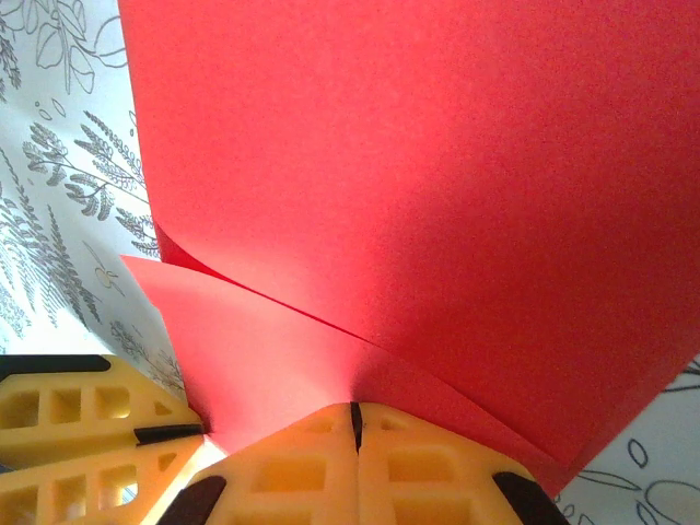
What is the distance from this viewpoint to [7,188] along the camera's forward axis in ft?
0.526

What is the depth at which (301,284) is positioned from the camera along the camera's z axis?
0.087 meters

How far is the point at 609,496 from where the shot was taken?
0.066 m

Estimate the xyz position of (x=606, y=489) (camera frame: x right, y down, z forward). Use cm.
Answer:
(4.0, 3.6, 6.6)

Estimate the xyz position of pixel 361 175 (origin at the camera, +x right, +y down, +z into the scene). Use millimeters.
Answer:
(1, -14, 68)

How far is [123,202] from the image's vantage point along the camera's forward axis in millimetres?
113

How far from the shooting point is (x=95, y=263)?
14.3 centimetres

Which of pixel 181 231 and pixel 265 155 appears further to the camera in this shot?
pixel 181 231

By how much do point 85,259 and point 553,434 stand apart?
0.151m

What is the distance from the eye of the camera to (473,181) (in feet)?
0.191

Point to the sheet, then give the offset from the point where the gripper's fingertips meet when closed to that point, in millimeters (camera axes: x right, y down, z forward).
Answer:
[438, 175], offset (11, -48, -32)

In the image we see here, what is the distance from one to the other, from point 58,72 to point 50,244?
0.267 ft

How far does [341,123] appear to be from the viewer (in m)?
0.066

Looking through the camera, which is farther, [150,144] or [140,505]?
[140,505]

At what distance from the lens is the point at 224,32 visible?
0.227 ft

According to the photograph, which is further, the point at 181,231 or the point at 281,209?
the point at 181,231

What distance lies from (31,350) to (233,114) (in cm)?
28.2

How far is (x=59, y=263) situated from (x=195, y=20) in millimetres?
134
